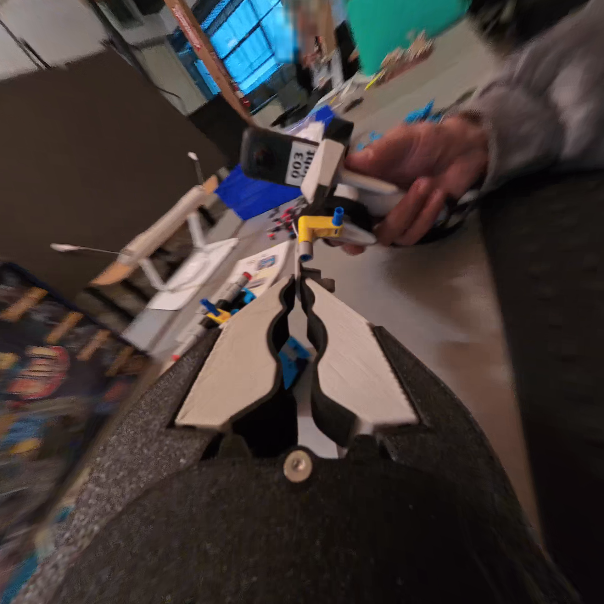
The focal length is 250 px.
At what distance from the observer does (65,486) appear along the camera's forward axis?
31.4cm

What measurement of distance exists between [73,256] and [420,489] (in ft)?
1.715

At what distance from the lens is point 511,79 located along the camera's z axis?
7.64 inches

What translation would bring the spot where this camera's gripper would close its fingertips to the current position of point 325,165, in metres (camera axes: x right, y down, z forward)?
(0.014, -0.065, -0.006)

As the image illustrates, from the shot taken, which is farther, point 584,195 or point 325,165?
point 584,195

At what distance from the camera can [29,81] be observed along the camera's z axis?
1.371 ft

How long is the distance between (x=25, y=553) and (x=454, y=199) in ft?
1.852

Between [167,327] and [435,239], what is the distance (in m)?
0.466

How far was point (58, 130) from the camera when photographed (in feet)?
1.384

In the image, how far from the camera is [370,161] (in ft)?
0.609

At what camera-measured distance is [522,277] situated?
18.1 centimetres

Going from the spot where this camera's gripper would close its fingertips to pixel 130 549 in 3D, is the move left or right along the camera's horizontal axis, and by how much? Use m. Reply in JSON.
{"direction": "left", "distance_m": 0.028}

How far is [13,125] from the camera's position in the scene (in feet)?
1.292

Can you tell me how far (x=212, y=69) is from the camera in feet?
11.994

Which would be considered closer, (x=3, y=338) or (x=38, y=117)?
(x=3, y=338)

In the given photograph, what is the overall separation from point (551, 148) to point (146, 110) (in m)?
0.647

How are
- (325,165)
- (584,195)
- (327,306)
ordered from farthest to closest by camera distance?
(584,195) > (325,165) > (327,306)

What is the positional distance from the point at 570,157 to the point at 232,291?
272 mm

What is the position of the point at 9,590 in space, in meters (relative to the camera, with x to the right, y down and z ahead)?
(-0.289, 0.284, 0.250)

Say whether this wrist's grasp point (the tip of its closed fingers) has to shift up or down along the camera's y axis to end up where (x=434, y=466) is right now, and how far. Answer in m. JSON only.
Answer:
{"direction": "down", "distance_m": 0.050}

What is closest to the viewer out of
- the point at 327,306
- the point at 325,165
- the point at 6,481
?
the point at 327,306

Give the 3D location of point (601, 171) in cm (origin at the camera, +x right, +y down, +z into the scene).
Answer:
(22.8, -10.0, 19.3)

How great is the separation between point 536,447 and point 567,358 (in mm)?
51

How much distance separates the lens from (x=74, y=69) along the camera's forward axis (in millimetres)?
456

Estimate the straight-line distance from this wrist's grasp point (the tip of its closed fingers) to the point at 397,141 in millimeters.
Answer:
135

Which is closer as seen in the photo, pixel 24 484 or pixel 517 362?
pixel 517 362

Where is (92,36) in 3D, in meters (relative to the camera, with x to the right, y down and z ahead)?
(-2.958, -3.759, 3.581)
